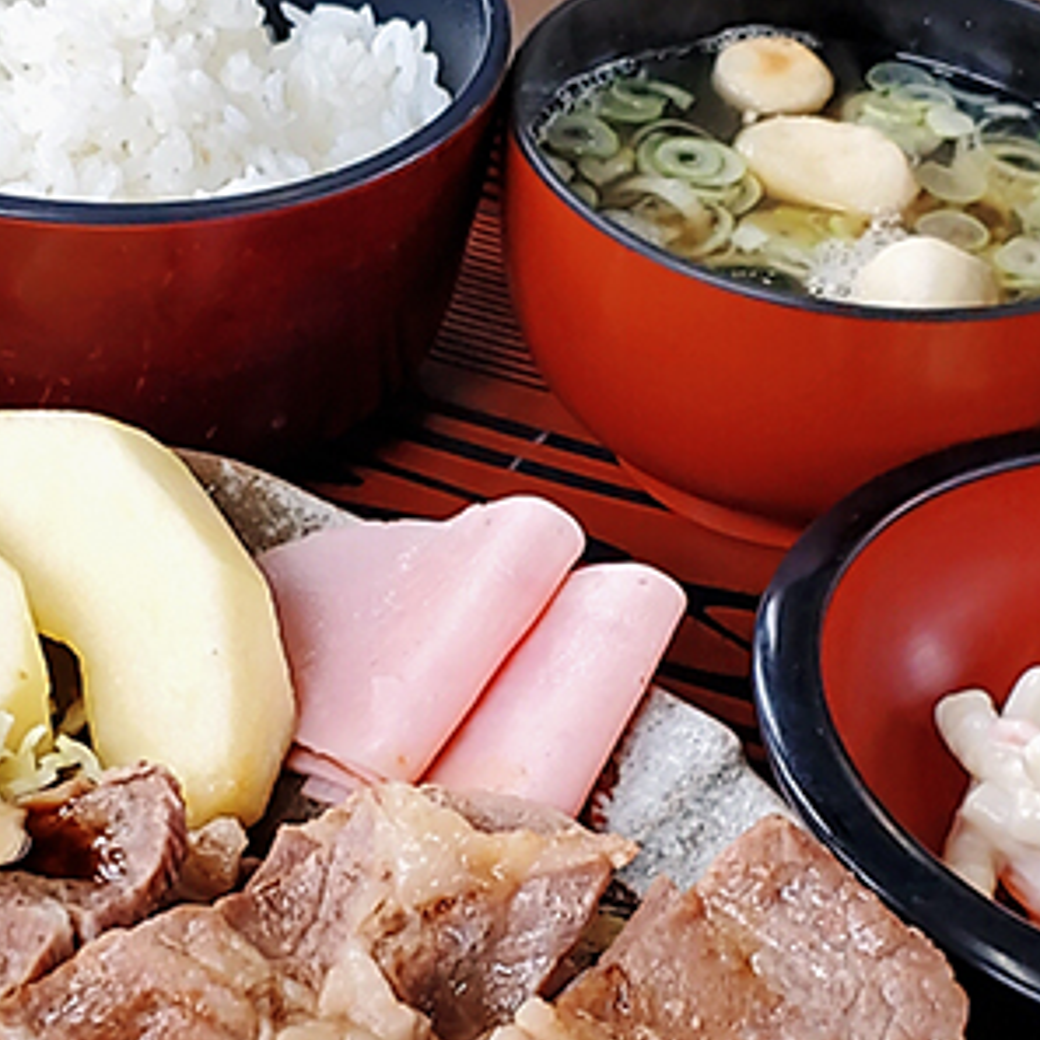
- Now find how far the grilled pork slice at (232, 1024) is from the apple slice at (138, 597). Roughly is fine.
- I'd say 86 mm.
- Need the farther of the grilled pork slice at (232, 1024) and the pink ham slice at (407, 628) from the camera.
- The pink ham slice lies farther out.
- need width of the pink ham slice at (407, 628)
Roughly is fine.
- Around 35 mm across.
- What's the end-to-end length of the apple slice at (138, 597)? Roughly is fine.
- I'd put the apple slice at (138, 597) at 69 mm.
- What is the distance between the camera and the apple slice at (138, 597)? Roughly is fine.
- Somewhere near 488 mm.
